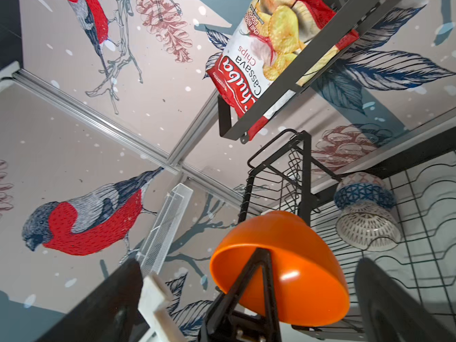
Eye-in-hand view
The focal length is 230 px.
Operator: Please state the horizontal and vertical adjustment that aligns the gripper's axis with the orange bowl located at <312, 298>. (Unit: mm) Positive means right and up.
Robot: 59, -128
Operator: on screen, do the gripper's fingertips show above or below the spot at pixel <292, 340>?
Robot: above
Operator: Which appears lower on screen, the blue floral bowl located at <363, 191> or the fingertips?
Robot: the fingertips
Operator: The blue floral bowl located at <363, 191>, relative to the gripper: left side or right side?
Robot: right
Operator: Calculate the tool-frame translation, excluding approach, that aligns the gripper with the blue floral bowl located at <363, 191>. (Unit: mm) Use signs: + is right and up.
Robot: 231, -208
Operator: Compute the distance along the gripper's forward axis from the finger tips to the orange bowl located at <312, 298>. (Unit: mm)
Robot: 63
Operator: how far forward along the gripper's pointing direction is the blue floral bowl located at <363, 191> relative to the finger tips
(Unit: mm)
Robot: 300
